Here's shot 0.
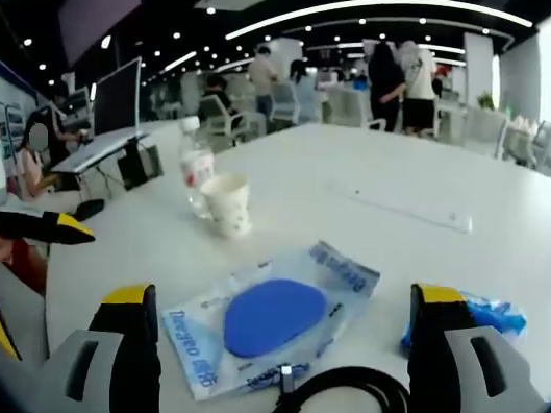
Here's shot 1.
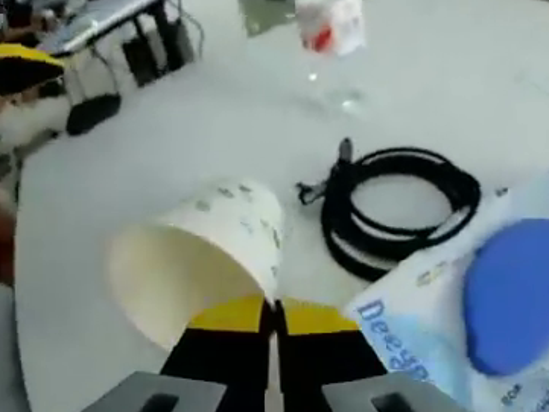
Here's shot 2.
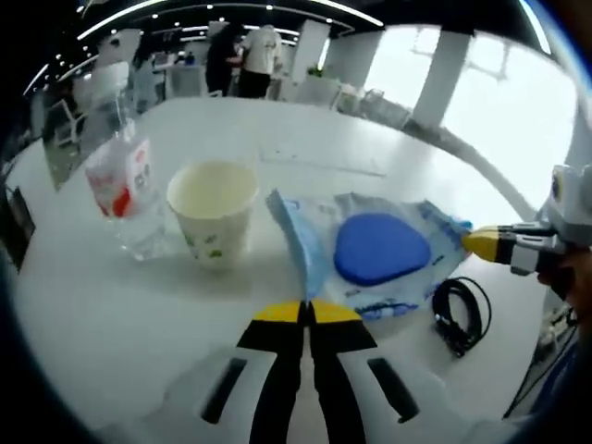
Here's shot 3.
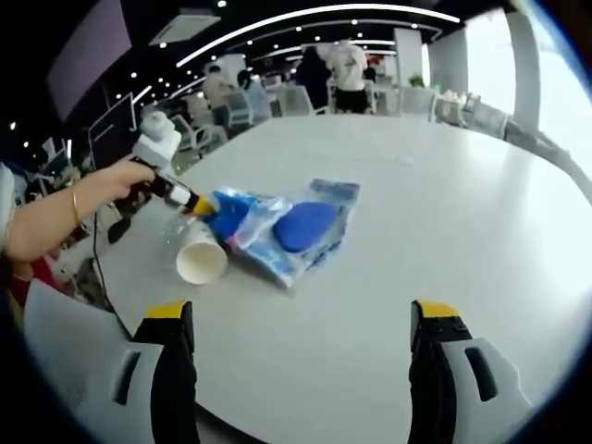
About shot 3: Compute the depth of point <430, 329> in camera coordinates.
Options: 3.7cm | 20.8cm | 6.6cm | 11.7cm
6.6cm
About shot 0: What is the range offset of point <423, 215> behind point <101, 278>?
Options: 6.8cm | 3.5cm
6.8cm
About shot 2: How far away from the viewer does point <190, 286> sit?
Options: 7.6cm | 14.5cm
14.5cm
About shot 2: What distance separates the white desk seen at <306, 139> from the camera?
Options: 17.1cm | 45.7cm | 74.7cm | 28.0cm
45.7cm
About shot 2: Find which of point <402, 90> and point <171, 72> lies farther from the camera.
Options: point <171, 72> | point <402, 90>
point <402, 90>
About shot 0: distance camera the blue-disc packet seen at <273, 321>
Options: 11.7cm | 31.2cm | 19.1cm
19.1cm
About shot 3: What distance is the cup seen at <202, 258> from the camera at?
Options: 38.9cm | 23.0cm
23.0cm
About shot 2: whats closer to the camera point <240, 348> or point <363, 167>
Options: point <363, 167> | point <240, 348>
point <240, 348>
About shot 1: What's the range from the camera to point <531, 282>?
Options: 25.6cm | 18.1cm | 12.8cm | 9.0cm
12.8cm
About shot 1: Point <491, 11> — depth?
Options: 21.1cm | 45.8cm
45.8cm
